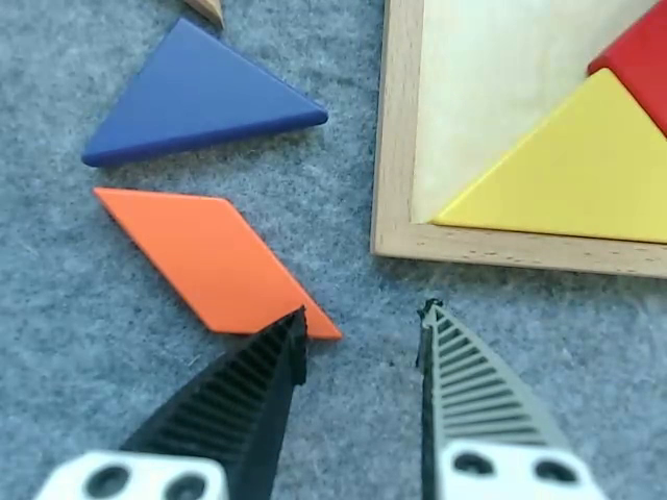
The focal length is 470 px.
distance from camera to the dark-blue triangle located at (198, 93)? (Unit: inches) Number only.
4.9
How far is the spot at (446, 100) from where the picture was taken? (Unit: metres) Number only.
0.137
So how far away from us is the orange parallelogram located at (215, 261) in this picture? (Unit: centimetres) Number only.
12.2
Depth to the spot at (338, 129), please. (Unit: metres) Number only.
0.136
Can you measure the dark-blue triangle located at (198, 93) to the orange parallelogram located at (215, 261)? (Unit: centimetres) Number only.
4.4
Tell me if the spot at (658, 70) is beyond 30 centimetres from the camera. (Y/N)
N
